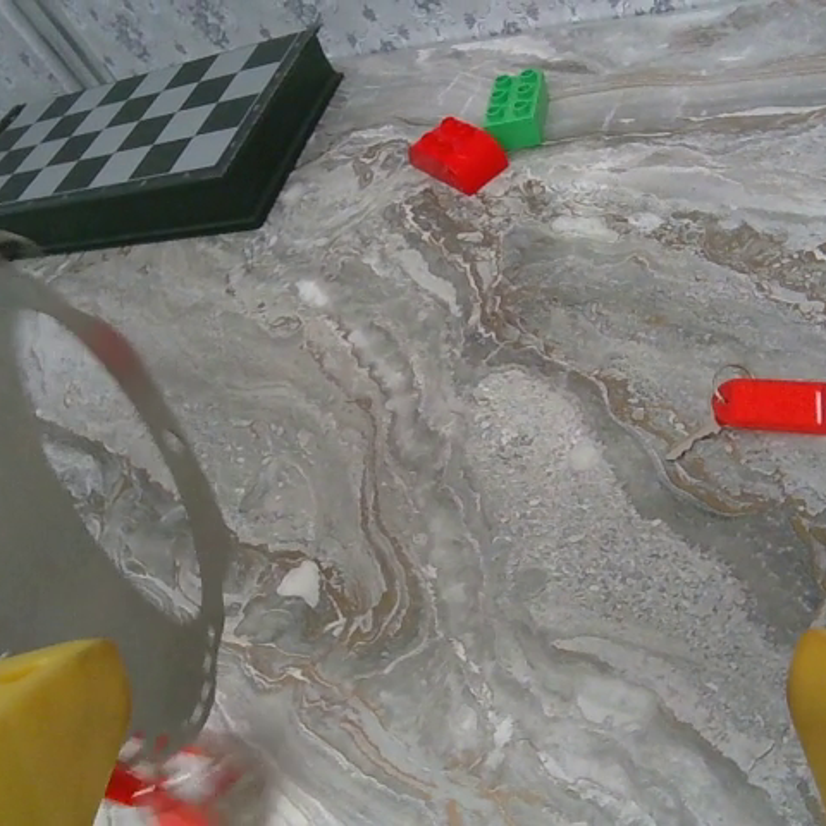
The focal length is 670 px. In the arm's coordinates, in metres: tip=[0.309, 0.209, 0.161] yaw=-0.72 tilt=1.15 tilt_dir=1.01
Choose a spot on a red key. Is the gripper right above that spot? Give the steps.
Red key: pixel (818, 408)
Spot straight below the gripper: (621, 817)
Error right in the image ≈ 0.093 m
Error up in the image ≈ 0.123 m
Image right, in the arm's axes = (cos(yaw), sin(yaw)) = (cos(-0.72), sin(-0.72)) = (0.752, -0.659)
Image up, in the arm's axes = (-sin(yaw), cos(yaw)) = (0.659, 0.752)
Move = error right × image right + error up × image up = 0.093 × (0.752, -0.659) + 0.123 × (0.659, 0.752) = (0.151, 0.031) m
Target = tip + move = (0.309, 0.209) + (0.151, 0.031) = (0.460, 0.240) m
Length of the move = √(0.151² + 0.031²) = 0.154 m
Lined up (within 0.02 m)? 0.154 ≥ 0.02, so no
